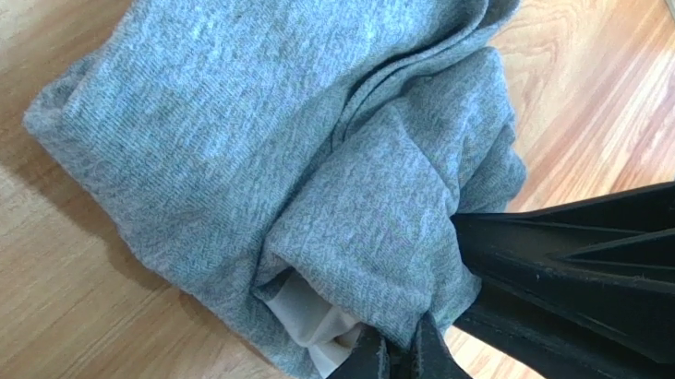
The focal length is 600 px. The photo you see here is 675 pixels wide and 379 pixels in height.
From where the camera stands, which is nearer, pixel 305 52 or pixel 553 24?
pixel 305 52

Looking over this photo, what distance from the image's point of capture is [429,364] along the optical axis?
10.3 centimetres

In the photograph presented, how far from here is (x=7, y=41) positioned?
101 mm

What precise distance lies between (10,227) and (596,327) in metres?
0.115

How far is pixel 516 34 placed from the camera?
0.706ft

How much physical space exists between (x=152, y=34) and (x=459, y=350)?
6.21 inches

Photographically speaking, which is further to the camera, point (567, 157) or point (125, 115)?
point (567, 157)

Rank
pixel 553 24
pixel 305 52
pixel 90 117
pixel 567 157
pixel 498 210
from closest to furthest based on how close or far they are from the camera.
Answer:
pixel 90 117 → pixel 305 52 → pixel 498 210 → pixel 553 24 → pixel 567 157

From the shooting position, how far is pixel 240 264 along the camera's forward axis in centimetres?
12.4

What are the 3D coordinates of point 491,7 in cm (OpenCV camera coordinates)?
(3.8, -4.5, 14.9)

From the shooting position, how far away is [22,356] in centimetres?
10.6

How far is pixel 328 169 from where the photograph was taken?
0.427ft

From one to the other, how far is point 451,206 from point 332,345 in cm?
4.4

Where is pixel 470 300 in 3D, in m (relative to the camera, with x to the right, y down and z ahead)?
(0.033, 0.028, 0.146)

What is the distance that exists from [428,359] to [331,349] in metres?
0.041

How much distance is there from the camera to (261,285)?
0.131 meters

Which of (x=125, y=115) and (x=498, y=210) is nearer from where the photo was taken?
(x=125, y=115)

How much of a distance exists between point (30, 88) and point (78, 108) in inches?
0.65

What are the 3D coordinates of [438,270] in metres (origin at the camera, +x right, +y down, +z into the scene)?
(0.023, 0.019, 0.136)

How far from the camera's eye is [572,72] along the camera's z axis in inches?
9.98

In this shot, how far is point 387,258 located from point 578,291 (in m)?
0.044

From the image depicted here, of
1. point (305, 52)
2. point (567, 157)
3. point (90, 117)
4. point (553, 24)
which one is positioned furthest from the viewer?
point (567, 157)

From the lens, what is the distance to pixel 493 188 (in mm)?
158
